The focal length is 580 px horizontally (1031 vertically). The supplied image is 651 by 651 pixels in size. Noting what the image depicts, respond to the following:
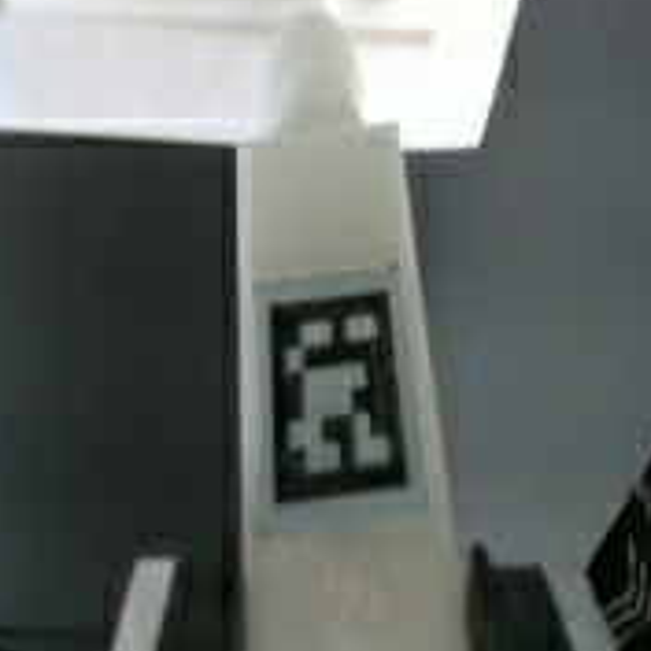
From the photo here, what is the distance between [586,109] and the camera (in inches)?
7.91

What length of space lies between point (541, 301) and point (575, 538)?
142 millimetres

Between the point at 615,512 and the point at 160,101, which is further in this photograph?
the point at 615,512

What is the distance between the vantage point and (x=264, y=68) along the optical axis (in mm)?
147

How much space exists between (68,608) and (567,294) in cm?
28.1

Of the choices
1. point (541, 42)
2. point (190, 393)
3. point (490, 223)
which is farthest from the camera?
point (190, 393)

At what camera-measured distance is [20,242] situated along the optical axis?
0.675 feet

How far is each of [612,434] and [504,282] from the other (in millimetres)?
103

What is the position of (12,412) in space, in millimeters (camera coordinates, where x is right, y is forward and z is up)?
(-134, 250, -21)

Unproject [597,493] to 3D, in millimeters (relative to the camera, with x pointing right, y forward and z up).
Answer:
(150, 328, -52)

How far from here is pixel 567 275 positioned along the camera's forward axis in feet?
0.788

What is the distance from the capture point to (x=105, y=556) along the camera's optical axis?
1.025 ft

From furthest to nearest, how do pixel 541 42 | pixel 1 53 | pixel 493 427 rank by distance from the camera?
1. pixel 493 427
2. pixel 541 42
3. pixel 1 53

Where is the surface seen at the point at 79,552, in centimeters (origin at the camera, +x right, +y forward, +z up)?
(-12.9, 30.9, -6.7)

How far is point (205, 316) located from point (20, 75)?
100 mm

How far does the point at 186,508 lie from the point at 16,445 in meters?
0.080

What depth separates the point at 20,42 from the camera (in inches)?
5.44

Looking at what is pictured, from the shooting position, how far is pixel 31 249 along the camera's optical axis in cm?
20.8

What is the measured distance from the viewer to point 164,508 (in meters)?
0.295

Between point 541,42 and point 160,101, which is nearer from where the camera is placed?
point 160,101

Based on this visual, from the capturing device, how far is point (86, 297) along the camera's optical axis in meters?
0.222

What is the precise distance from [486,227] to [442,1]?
9.0 cm
